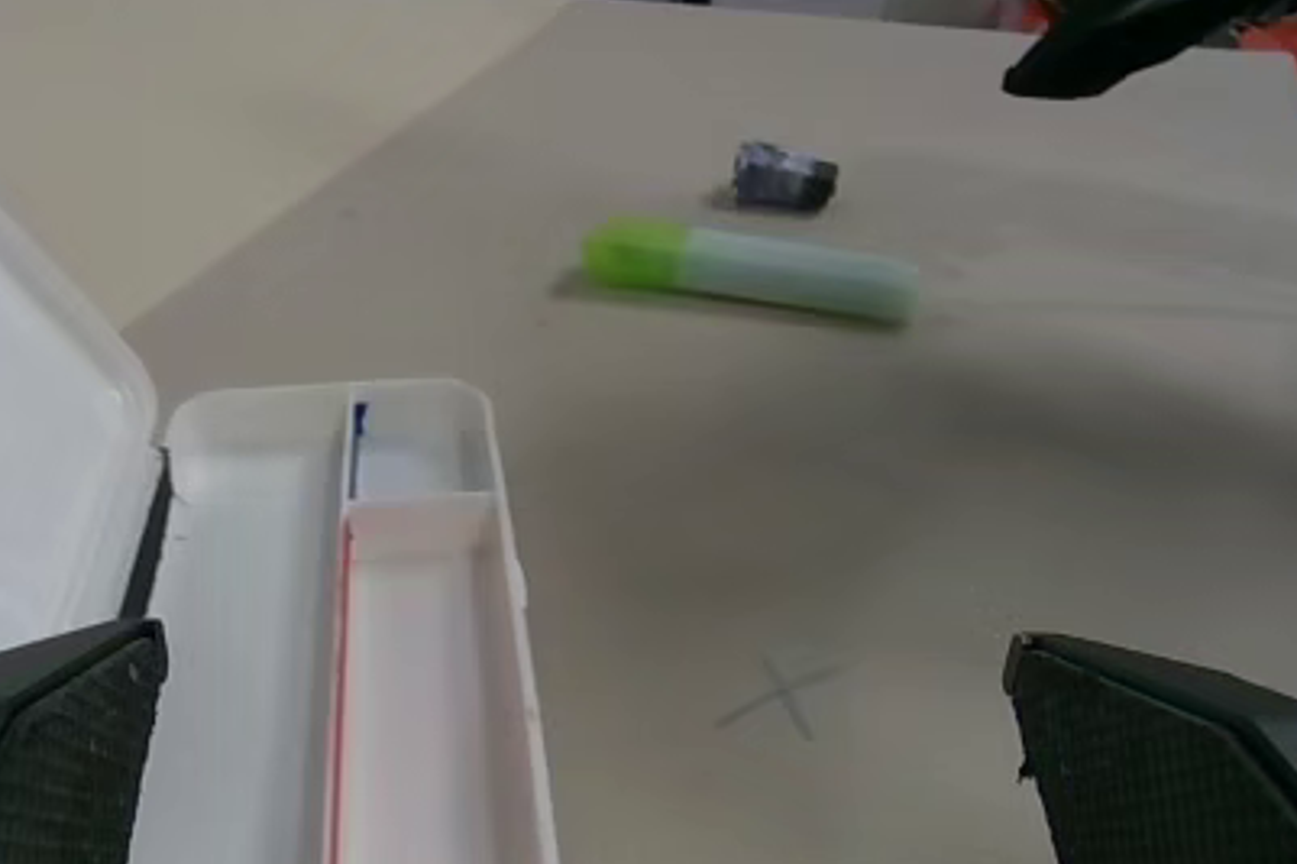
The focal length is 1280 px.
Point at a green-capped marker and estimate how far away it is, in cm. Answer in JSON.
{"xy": [748, 263], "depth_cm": 38.8}
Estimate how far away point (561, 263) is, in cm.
42.0
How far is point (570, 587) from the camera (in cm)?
27.2
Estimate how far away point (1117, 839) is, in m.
0.09
